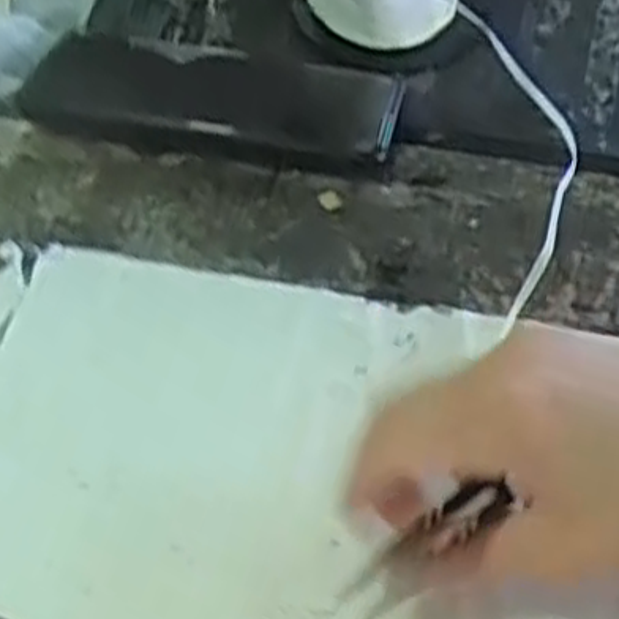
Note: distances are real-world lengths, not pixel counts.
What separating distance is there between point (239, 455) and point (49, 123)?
0.648 feet

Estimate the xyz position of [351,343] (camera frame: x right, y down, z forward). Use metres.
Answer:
(0.016, 0.013, 0.438)

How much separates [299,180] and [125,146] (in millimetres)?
79

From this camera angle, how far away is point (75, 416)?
0.413 meters

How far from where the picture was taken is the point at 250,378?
427 mm

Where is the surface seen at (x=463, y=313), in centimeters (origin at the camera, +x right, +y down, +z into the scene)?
(6.2, 0.2, 45.0)

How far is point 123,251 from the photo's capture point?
0.472 metres

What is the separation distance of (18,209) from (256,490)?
173 mm

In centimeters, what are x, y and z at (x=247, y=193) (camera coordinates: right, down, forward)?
(-2.6, -5.0, 49.3)

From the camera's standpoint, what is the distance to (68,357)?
430mm

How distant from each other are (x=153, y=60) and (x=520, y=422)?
31.1 cm

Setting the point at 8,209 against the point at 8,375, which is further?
the point at 8,209

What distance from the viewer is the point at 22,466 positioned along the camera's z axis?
402 mm

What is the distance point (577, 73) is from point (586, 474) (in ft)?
0.984

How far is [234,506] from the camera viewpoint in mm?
391

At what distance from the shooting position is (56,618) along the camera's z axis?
0.367 meters

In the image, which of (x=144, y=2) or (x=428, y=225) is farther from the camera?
(x=144, y=2)

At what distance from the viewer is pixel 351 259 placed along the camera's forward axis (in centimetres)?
46.8

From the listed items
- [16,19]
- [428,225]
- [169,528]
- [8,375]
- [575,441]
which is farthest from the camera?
[16,19]

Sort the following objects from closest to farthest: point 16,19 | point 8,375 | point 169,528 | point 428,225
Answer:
point 169,528 < point 8,375 < point 428,225 < point 16,19

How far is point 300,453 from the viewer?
0.406 meters

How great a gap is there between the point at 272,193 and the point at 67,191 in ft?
0.286
